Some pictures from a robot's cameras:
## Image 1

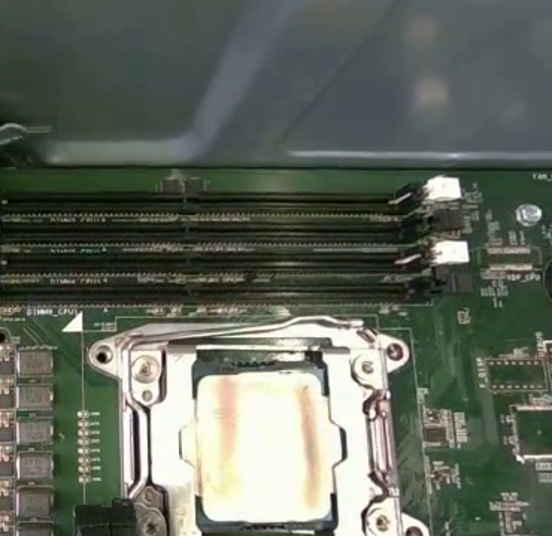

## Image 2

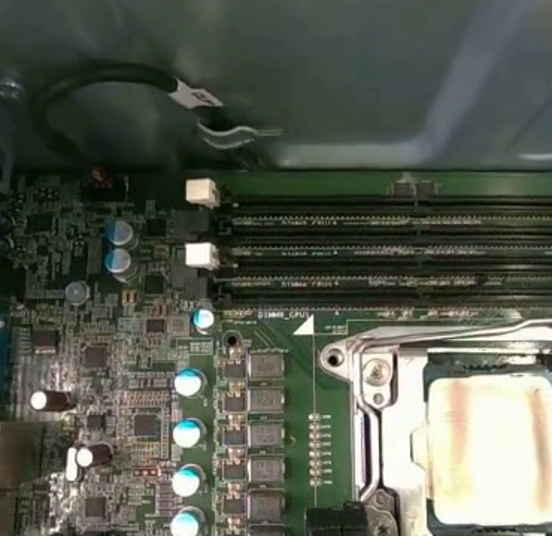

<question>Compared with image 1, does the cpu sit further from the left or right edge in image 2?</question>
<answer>left</answer>
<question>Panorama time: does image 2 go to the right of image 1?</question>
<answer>no</answer>
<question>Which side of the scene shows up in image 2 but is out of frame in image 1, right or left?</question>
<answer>left</answer>
